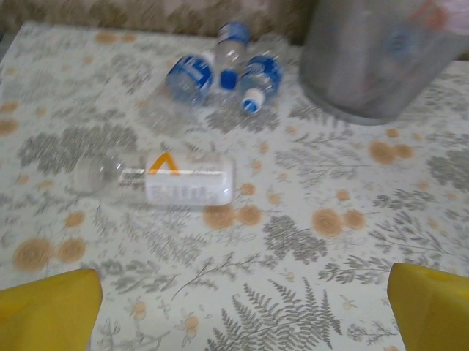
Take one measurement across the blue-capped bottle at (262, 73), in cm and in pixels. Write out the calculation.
Physical span ~ 5.9 cm
Endpoints: (246, 68), (281, 79)
Apparent span = sqrt((281 - 246)**2 + (79 - 68)**2) = 37 px
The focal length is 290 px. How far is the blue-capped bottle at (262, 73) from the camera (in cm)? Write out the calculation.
Depth = focal length * physical span / apparent span = 290 * 5.9 / 37 = 46.2 cm
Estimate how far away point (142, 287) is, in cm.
31.6
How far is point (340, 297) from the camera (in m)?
0.34
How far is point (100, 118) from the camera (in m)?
0.43
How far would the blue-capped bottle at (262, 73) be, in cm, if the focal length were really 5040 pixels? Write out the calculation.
Depth = focal length * physical span / apparent span = 5040 * 5.9 / 37 = 803.7 cm
